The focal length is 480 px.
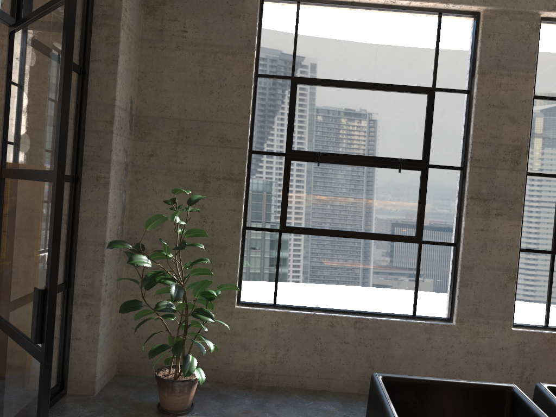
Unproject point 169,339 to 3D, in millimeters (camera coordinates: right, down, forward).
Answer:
(-794, 958, 3531)

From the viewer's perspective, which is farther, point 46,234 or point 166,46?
point 166,46

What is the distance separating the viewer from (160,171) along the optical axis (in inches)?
153

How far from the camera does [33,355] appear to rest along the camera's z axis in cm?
207

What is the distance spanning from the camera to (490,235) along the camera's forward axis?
12.7ft

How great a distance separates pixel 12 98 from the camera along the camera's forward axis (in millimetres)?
2448

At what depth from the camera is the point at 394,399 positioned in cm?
227

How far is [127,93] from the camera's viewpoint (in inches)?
144

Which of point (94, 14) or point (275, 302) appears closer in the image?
point (94, 14)

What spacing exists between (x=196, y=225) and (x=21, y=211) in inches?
67.2

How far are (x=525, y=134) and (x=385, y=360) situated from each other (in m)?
2.13

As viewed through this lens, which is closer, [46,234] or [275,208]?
[46,234]

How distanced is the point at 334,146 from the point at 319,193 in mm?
401

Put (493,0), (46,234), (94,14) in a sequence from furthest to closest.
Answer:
(493,0) → (94,14) → (46,234)

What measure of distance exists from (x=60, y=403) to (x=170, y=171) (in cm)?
184

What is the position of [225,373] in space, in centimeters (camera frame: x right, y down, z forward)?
(-43, 135, 392)

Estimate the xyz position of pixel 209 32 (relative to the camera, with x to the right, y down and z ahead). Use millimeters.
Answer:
(-545, -1404, 3849)

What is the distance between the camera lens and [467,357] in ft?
12.8

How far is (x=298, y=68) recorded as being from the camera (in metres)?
3.93

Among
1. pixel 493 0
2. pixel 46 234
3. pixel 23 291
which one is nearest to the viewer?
pixel 46 234

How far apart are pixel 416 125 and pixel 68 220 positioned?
2.76 meters

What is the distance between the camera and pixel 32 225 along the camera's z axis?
2169 millimetres

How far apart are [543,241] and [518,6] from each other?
1884mm
